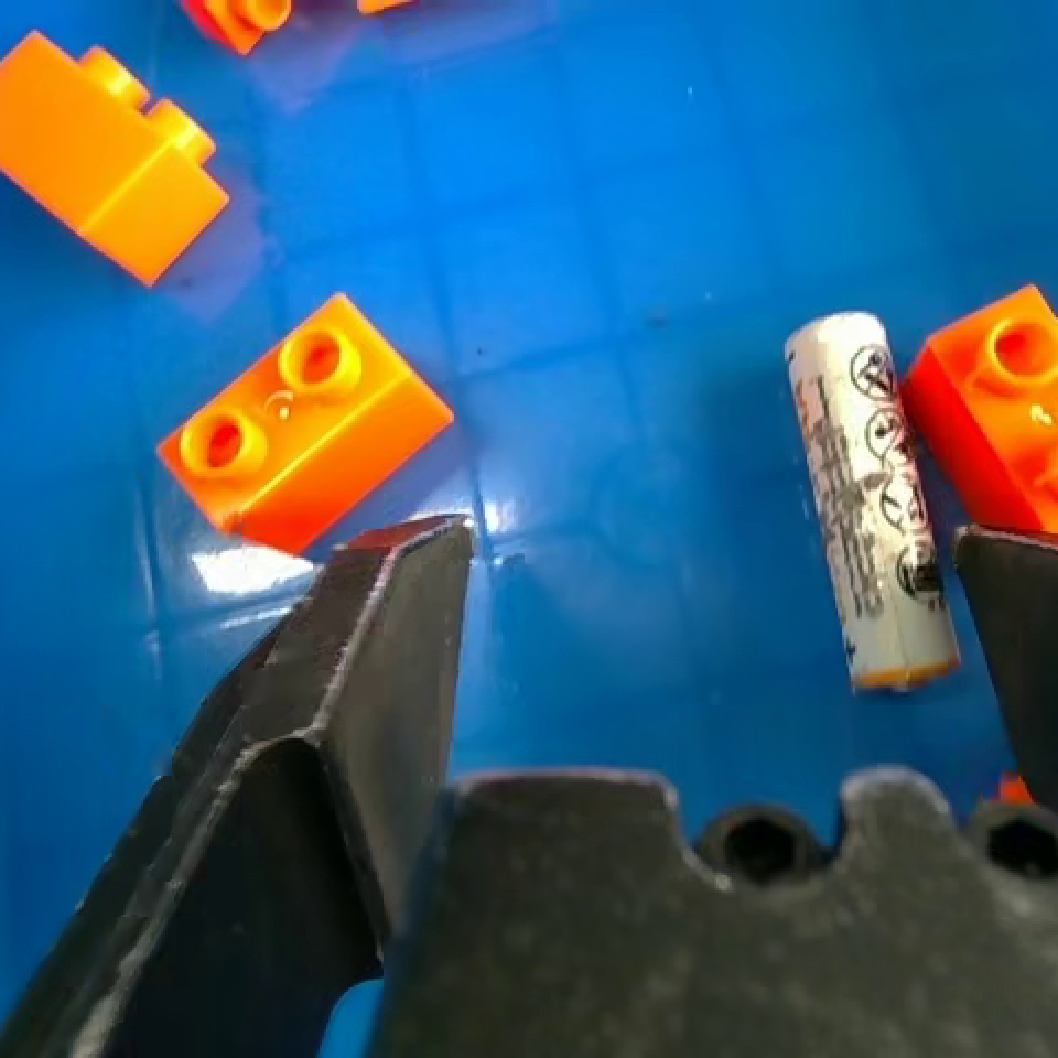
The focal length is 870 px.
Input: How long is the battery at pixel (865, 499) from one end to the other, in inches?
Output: I'd put the battery at pixel (865, 499) at 1.9 in.
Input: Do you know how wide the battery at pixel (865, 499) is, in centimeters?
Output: Somewhere near 1.3 cm.
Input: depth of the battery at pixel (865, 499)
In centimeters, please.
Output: It's about 10.7 cm away.
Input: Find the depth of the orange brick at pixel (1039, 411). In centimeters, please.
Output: 10.1 cm from the camera.
